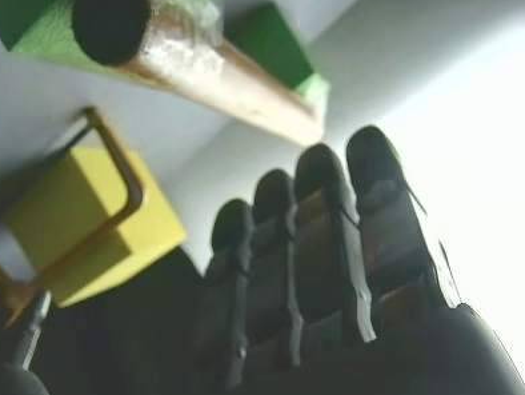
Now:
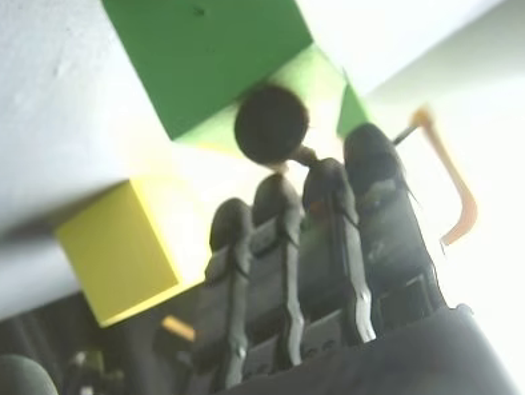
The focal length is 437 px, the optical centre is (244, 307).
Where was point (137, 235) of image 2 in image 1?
[83, 209]
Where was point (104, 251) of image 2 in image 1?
[51, 230]
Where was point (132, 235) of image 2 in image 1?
[77, 209]
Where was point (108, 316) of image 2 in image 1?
[64, 299]
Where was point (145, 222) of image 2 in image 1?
[89, 193]
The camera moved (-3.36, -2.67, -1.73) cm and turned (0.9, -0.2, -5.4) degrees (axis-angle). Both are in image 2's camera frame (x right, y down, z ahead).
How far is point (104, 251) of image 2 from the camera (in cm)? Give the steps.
In image 1: (51, 230)
Lens distortion: small
Corrected for the turn = (51, 230) rotated by (-0.9, 0.2, 5.4) degrees = (61, 220)
Parallax in x = 61 − 104 = -43 px
Pixels from centre = 61 − 244 = -183 px
Depth = (focal length × move right − pixels from centre × move ahead) / parallax = (437 × (-3.36) − (-183) × (-1.73)) / (-43) = (-1468.32 − 316.59) / (-43) = -1784.91 / (-43) = 41.5 cm
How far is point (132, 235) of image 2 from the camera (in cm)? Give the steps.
In image 1: (77, 209)
Lens distortion: small
Corrected for the turn = (77, 209) rotated by (-0.9, 0.2, 5.4) degrees = (89, 201)
Parallax in x = 89 − 132 = -43 px
Pixels from centre = 89 − 244 = -155 px
Depth = (focal length × move right − pixels from centre × move ahead) / parallax = (437 × (-3.36) − (-155) × (-1.73)) / (-43) = (-1468.32 − 268.15) / (-43) = -1736.47 / (-43) = 40.4 cm
